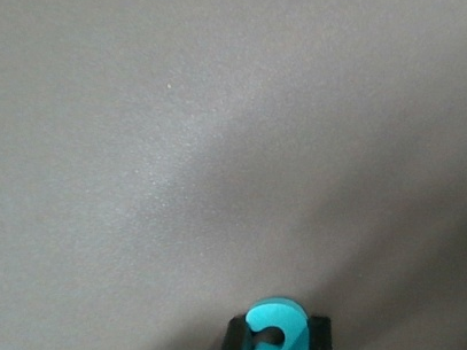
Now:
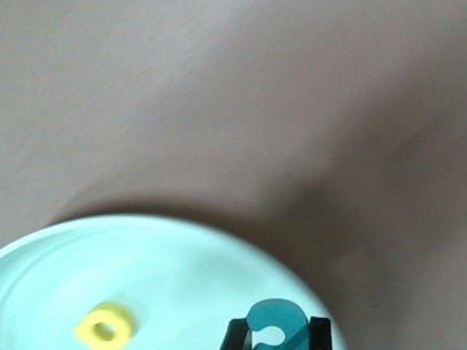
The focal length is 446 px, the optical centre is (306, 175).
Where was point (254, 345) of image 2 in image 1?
moved
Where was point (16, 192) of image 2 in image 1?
out of view
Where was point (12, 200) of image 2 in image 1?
out of view
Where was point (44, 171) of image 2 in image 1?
out of view
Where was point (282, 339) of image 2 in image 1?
moved
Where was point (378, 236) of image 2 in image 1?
out of view
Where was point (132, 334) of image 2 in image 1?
out of view
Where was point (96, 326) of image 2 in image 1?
out of view
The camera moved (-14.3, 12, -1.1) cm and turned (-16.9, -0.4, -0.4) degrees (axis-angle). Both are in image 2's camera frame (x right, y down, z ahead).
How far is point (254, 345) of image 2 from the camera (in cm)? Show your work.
Same point in image 1: it moved, so can't triangulate
Estimated depth ≈ 15.8 cm
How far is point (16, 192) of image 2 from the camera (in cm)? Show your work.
Same point in image 1: out of view, so can't triangulate
Estimated depth ≈ 20.7 cm
